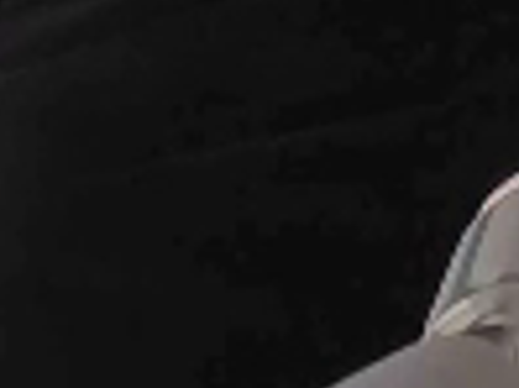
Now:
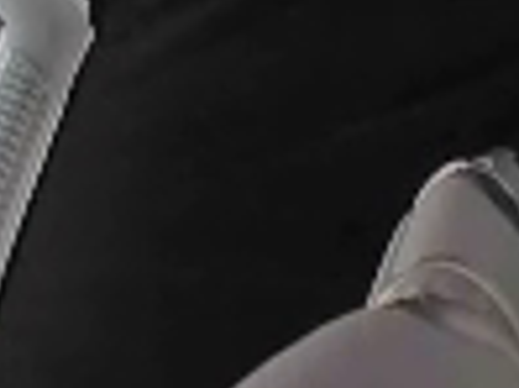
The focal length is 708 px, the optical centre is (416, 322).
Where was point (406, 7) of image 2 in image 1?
[305, 23]
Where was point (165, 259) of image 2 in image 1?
[40, 250]
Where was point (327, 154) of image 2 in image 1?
[213, 162]
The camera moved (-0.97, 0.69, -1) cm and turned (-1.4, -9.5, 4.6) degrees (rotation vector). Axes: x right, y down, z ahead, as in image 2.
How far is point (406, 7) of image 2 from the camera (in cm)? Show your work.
In image 1: (305, 23)
Lens distortion: too large to triangulate
Estimated depth ≈ 97.6 cm
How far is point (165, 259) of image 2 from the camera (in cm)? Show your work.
In image 1: (40, 250)
Lens distortion: too large to triangulate
Estimated depth ≈ 107.3 cm
